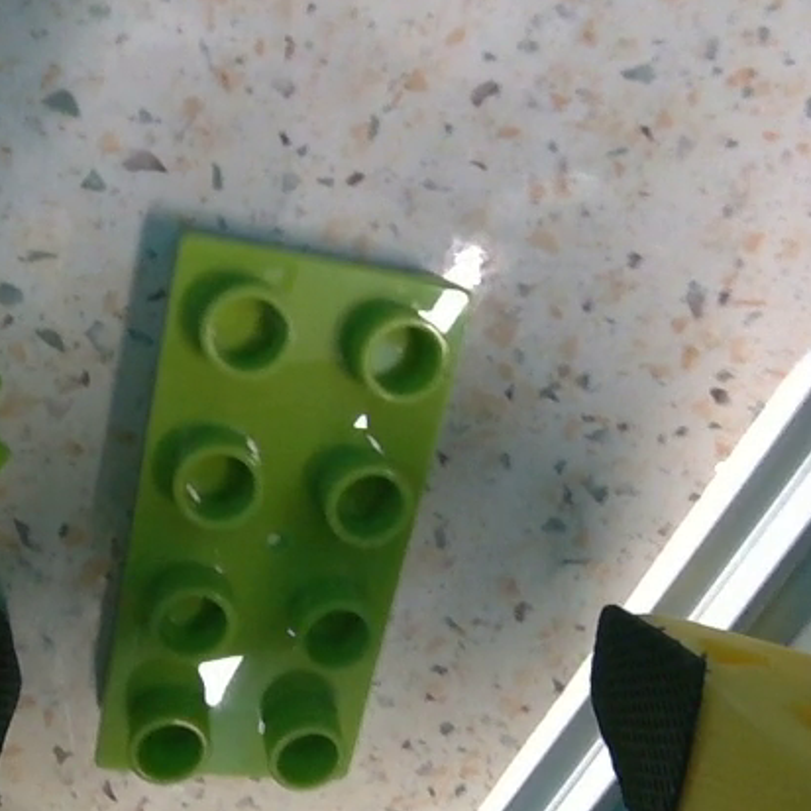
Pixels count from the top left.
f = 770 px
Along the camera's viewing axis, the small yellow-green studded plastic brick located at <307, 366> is 3.2 in out.
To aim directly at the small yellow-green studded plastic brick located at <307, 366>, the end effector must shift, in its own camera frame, up.
